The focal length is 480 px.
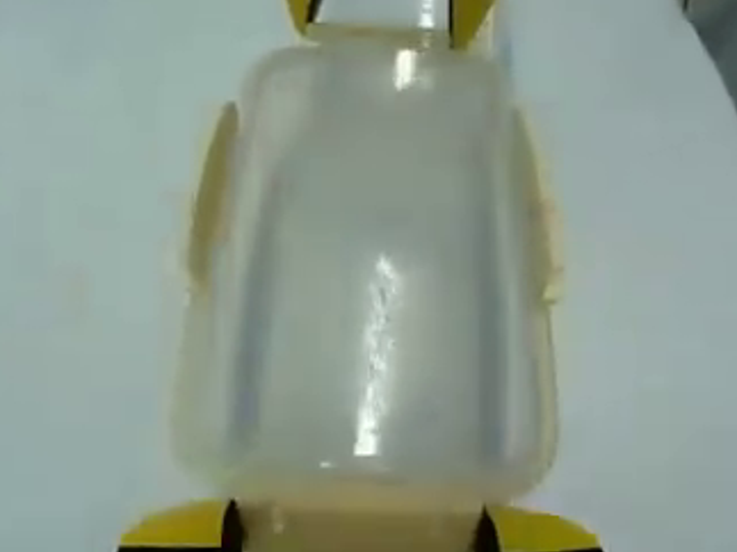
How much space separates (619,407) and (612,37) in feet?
0.863

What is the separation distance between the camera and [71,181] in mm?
250

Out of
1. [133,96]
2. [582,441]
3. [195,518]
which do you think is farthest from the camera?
[133,96]

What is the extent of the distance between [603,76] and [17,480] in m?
0.417

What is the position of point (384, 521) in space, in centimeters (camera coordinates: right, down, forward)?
(0.4, 6.1, 10.9)

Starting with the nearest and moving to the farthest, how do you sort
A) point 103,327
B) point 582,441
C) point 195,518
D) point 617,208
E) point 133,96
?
1. point 195,518
2. point 582,441
3. point 103,327
4. point 617,208
5. point 133,96

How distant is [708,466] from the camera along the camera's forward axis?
17.6cm

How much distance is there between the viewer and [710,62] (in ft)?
0.945

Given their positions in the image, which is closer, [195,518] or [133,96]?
[195,518]

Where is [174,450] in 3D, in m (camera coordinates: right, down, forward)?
(-0.084, 0.076, 0.189)

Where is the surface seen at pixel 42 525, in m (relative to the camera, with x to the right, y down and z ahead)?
(-0.156, 0.121, 0.171)

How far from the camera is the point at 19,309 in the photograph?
21.7 cm

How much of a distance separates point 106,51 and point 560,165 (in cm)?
32.7

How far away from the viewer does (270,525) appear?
10.6 centimetres

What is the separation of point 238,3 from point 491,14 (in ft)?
0.609

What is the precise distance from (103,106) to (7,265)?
12.3 cm

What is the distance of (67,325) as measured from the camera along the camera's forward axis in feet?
0.699

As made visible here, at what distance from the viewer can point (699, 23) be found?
0.310 m

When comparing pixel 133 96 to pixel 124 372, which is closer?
pixel 124 372

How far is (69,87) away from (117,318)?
0.654ft

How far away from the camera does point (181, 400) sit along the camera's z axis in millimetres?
195

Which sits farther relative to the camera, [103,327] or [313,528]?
[103,327]

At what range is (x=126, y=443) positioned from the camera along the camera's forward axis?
18.9 centimetres
